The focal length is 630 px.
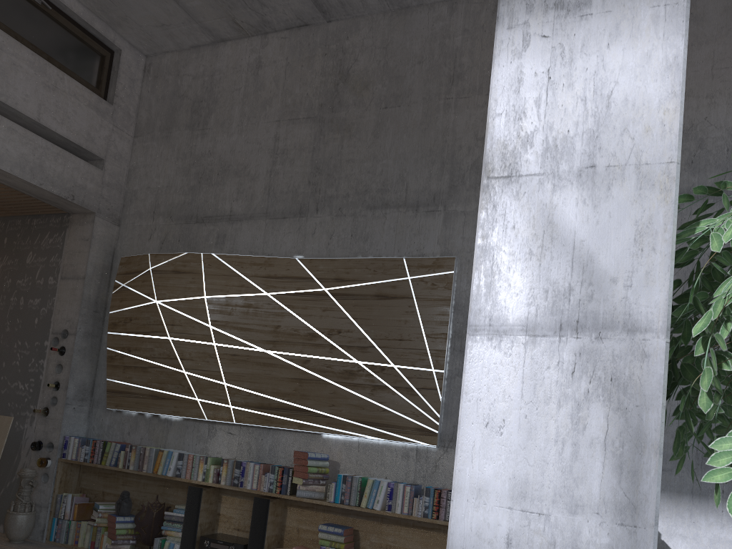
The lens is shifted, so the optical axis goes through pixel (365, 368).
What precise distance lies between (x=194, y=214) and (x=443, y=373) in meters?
3.06

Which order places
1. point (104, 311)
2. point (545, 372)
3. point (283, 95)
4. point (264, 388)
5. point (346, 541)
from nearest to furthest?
point (545, 372) → point (346, 541) → point (264, 388) → point (283, 95) → point (104, 311)

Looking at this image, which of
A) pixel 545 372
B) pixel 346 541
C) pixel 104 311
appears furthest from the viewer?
pixel 104 311

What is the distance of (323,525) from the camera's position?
4.90 meters

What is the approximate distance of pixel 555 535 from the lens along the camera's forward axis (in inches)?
49.5

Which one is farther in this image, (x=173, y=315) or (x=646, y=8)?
(x=173, y=315)

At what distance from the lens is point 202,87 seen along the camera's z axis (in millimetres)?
6380

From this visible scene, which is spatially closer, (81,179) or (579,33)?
(579,33)

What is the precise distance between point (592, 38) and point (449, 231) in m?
3.75

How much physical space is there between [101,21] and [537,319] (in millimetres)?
6620

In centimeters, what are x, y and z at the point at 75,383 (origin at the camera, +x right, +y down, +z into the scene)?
(-286, 14, 618)

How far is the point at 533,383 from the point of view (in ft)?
4.32

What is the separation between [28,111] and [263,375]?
3.14 meters

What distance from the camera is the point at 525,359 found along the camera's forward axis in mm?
1331

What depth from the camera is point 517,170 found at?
4.58 feet

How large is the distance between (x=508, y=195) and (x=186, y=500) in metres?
4.69

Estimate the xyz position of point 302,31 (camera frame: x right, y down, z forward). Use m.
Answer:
(-0.61, -3.21, 5.98)

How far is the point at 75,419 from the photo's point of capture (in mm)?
6206

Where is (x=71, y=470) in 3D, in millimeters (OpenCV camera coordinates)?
(-2895, 995, 6169)

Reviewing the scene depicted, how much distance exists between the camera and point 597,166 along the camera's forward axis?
1326mm

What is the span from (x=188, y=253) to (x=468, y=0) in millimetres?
3284

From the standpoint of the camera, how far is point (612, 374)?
126 centimetres

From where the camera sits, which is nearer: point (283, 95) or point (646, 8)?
point (646, 8)
